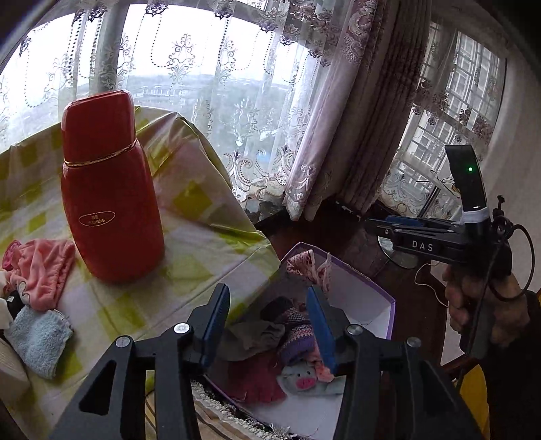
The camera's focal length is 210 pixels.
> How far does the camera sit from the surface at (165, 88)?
Its depth is about 51.6cm.
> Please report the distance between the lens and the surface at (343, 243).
Estimated at 145.6cm.
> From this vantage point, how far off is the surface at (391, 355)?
6.5cm, roughly.
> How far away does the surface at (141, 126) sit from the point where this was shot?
About 34.0cm.
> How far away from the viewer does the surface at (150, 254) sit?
Somewhere near 24.7cm.
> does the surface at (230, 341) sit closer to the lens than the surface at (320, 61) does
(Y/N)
Y
